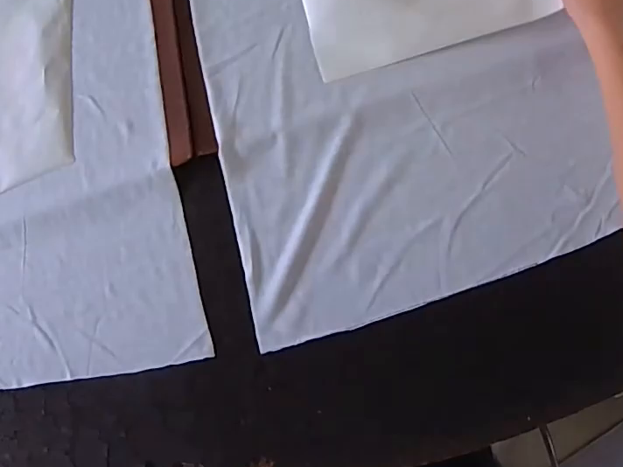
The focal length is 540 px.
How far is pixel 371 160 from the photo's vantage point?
1.633 feet

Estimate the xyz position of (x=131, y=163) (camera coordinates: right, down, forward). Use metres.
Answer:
(-0.189, -0.070, 0.541)

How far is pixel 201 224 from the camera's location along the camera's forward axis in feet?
1.714

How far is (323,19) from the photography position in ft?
1.718

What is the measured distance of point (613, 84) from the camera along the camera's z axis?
36.1 centimetres

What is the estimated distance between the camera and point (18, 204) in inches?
22.29

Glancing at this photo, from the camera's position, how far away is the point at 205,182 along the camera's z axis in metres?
0.526

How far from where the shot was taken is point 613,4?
1.243ft

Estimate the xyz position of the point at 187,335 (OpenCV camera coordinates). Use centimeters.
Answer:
(-11.8, 10.1, 50.6)

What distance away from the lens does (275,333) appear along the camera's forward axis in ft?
1.601

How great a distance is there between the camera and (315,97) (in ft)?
1.695
